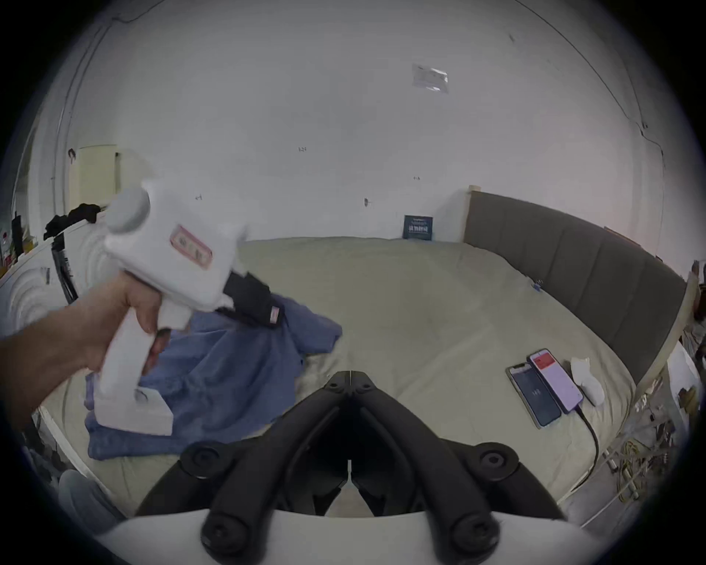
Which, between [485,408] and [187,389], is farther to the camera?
[485,408]

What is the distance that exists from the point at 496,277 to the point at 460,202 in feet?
2.184

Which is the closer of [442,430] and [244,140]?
[442,430]

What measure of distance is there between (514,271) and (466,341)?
469 millimetres

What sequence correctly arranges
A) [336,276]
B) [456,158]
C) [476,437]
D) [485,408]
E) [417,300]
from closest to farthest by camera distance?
1. [476,437]
2. [485,408]
3. [417,300]
4. [336,276]
5. [456,158]

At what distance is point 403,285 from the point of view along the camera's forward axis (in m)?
0.583

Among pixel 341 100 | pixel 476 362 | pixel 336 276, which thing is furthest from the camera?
pixel 341 100

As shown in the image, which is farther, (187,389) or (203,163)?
(203,163)

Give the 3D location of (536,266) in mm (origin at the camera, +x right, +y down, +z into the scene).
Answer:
(653, -60, 554)

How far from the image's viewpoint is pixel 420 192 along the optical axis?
3.404ft

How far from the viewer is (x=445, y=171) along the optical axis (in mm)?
987

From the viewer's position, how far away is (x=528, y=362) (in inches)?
12.18

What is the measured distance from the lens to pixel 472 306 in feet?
1.578

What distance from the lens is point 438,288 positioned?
1.842ft

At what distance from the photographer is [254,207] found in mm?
998

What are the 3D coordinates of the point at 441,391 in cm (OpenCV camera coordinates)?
(14.0, 17.2, 28.3)

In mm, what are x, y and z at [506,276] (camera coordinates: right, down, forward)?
(531, -23, 601)

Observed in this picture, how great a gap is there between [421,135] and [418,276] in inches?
32.50

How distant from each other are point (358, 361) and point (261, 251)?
66.8 cm

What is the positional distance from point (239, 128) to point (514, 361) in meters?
1.421

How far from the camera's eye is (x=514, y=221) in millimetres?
664

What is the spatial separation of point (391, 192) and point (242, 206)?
0.808 m

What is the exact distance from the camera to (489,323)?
421mm
